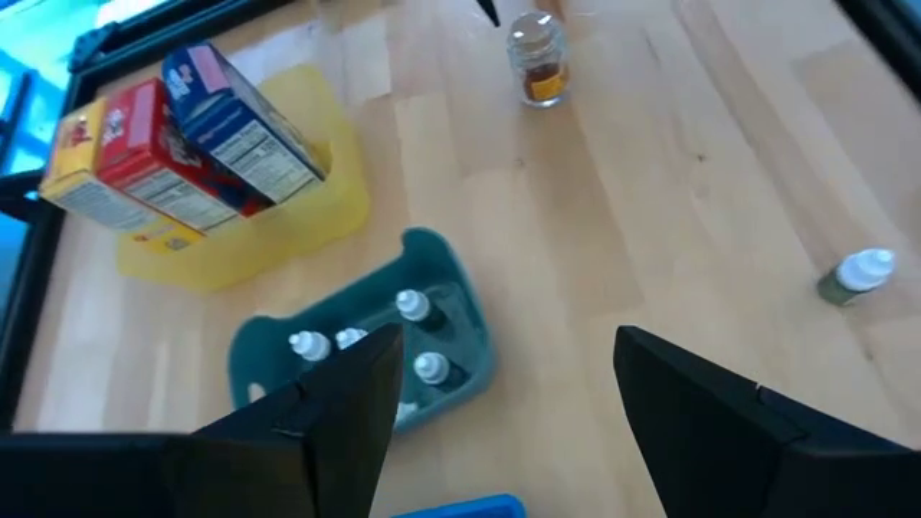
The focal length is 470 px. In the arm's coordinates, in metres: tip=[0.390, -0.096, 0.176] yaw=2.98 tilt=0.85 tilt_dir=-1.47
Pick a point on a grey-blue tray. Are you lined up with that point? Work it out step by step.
Grey-blue tray: pixel (382, 301)
Going straight down, the gripper lands at: (573, 435)
Offset right in the image: about -0.118 m
Offset up in the image: about 0.088 m
Image right, in the arm's axes = (cos(yaw), sin(yaw)) = (cos(2.98), sin(2.98)) = (-0.987, 0.161)
Image up, in the arm's axes = (-sin(yaw), cos(yaw)) = (-0.161, -0.987)
Move = offset right * image right + offset up * image up = -0.118 * (-0.987, 0.161) + 0.088 * (-0.161, -0.987) = (0.102, -0.106) m
New position = tip + move = (0.390, -0.096) + (0.102, -0.106) = (0.492, -0.202) m
Distance to move = sqrt(0.102^2 + (-0.106)^2) = 0.147 m
Lined up (within 0.02 m)? 0.147 >= 0.02, so no
